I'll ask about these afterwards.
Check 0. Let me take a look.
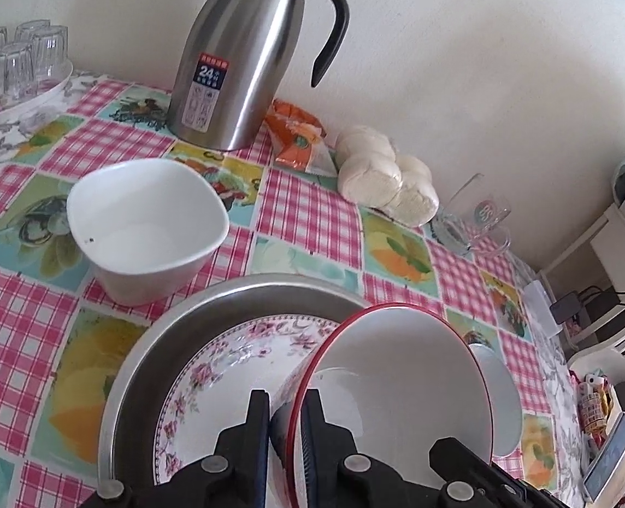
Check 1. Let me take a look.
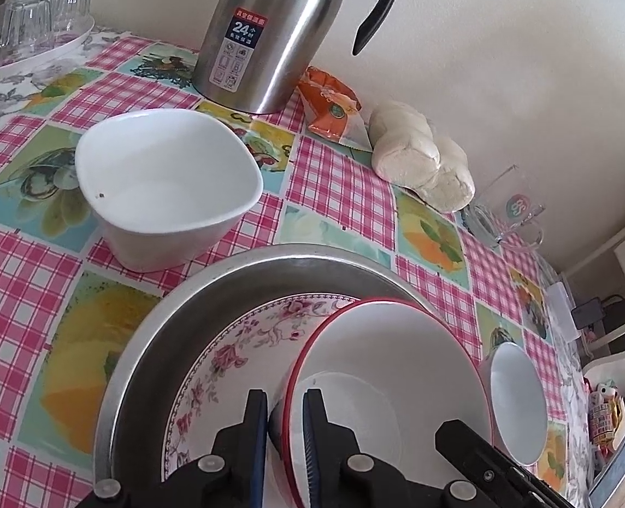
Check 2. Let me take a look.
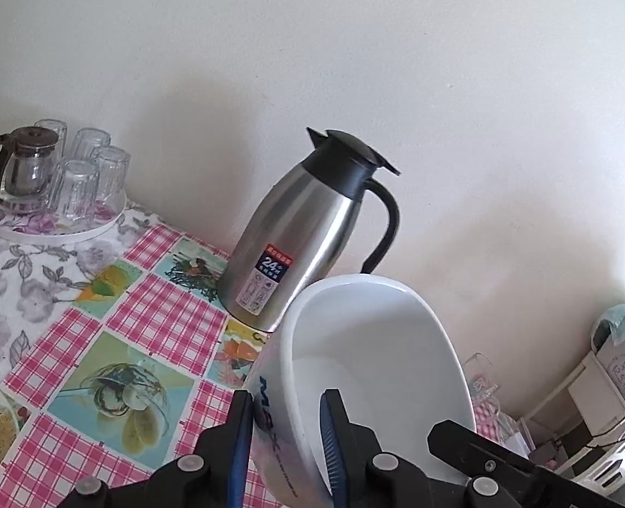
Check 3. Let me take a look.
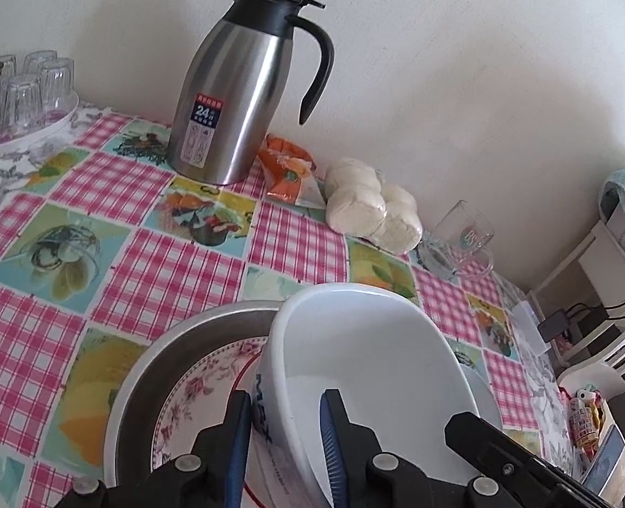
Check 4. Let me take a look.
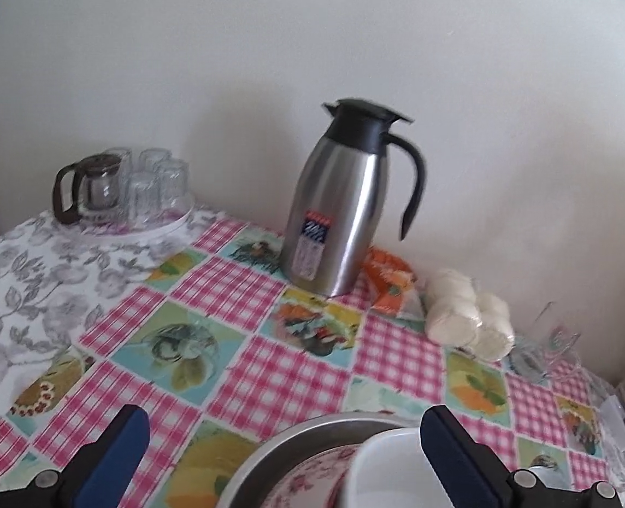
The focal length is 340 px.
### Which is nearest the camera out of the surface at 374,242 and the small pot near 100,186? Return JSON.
{"answer": "small pot near 100,186"}

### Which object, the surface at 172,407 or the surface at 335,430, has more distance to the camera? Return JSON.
{"answer": "surface at 172,407"}

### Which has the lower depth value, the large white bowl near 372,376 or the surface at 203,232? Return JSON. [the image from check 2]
{"answer": "large white bowl near 372,376"}

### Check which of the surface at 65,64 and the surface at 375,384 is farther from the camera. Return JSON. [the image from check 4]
{"answer": "surface at 65,64"}

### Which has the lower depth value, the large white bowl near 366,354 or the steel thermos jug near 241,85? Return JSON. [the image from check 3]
{"answer": "large white bowl"}

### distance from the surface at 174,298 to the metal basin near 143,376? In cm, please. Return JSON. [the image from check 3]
{"answer_cm": 12.4}

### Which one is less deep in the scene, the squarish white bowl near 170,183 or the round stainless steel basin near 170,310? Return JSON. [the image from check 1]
{"answer": "round stainless steel basin"}

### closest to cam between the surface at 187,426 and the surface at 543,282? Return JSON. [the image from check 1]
{"answer": "surface at 187,426"}

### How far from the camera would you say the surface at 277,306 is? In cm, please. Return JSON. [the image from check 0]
{"answer_cm": 20.5}

